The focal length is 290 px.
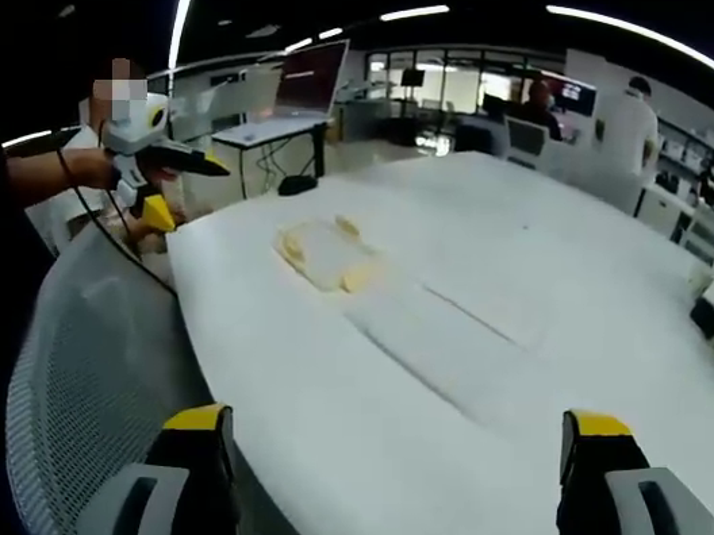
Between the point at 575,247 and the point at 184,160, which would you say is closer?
the point at 184,160

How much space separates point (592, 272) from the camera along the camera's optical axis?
37.6cm

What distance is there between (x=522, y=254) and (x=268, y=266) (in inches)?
15.89

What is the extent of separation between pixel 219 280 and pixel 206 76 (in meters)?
5.878

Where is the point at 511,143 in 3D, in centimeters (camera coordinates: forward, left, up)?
(206.5, -130.5, 111.3)

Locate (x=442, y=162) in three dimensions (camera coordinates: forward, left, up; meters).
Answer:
(0.899, -0.283, 0.362)

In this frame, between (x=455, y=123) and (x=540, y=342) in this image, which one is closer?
(x=540, y=342)

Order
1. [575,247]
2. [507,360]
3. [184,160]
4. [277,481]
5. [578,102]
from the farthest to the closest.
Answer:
1. [578,102]
2. [575,247]
3. [184,160]
4. [507,360]
5. [277,481]

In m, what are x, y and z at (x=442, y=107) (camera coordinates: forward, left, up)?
(4.355, -1.426, 2.885)

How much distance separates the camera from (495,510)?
137 millimetres

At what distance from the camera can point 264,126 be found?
739 mm

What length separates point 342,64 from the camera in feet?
2.061

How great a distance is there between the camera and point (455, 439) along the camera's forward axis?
0.637 ft

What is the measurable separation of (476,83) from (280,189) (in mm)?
4717

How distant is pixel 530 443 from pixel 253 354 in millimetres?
283

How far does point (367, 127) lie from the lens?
4.730 metres

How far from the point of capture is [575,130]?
223.8cm

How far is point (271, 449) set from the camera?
0.195 m

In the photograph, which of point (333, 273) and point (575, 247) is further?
point (575, 247)

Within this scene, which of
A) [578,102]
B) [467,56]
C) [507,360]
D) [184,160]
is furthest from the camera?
[467,56]

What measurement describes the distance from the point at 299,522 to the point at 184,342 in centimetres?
24.9

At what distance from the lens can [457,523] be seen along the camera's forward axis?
5.29 inches

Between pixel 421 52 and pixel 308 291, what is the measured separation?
5.659m
